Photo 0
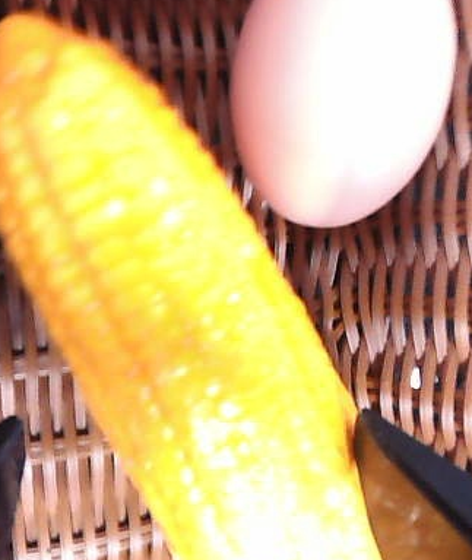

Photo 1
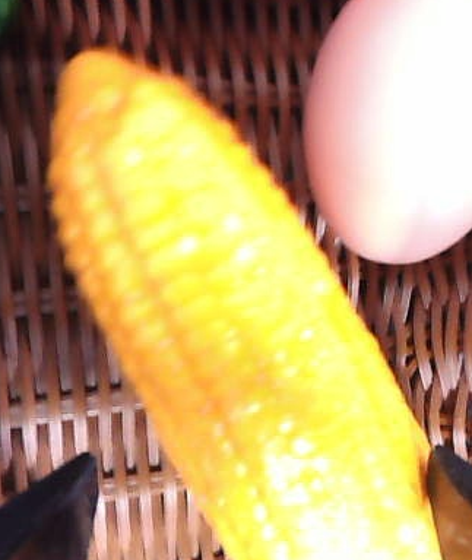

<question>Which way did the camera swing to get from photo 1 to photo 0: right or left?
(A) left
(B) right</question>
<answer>B</answer>
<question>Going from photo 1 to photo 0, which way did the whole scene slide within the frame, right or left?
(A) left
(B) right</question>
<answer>A</answer>
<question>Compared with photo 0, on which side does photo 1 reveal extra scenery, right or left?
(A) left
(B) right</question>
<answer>A</answer>
